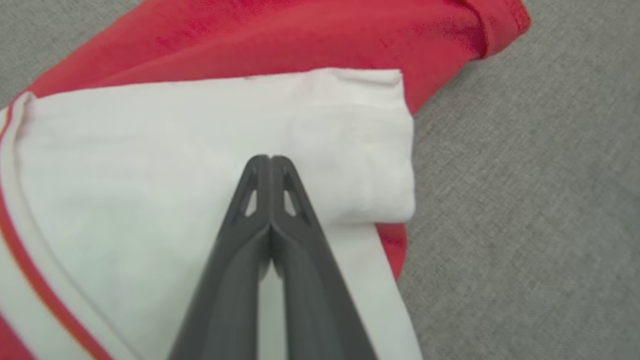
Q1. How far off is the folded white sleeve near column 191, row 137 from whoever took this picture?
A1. 0.106 m

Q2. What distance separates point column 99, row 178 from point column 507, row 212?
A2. 0.130 m

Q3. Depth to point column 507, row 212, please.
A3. 0.136 m

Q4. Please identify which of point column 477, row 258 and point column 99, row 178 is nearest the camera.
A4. Point column 99, row 178

